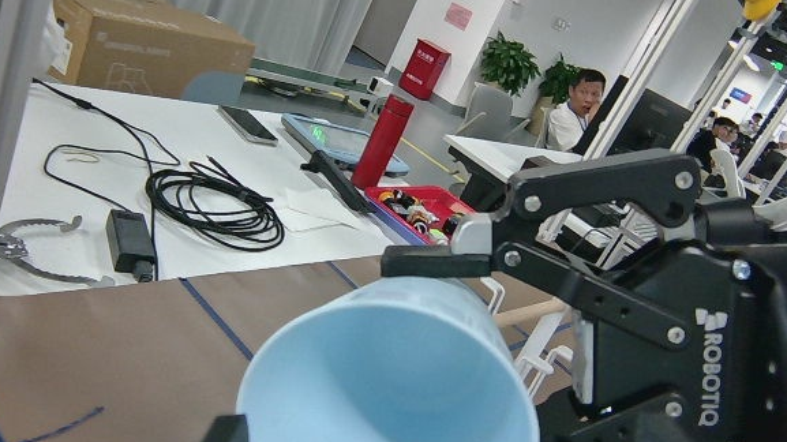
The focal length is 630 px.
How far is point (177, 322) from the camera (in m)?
0.638
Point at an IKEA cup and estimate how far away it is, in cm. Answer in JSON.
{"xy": [386, 404], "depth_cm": 25.5}
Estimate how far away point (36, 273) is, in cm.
68.2
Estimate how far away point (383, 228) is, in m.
1.252
